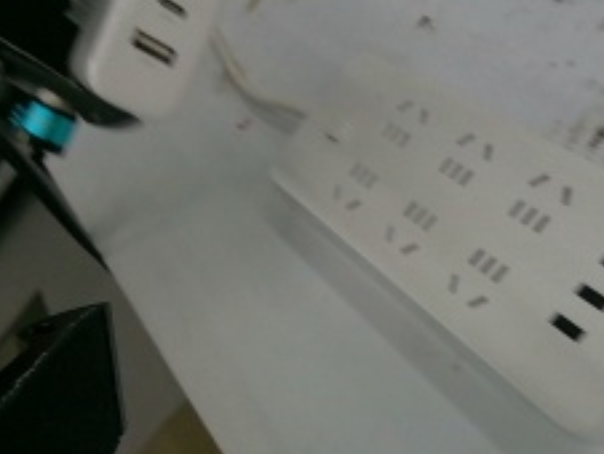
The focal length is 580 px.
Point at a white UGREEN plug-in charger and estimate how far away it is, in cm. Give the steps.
Pixel: (153, 12)
Edge pixels: (92, 7), (198, 52)
Size in the image = sqrt((198 - 92)^2 + (52 - 7)^2) = 115 px
Real size: about 3.4 cm
Depth = focal length * real size / size in the image = 580 * 3.4 / 115 = 17.1 cm
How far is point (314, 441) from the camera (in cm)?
28.7
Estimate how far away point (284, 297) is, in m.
0.328
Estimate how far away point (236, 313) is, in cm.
34.4
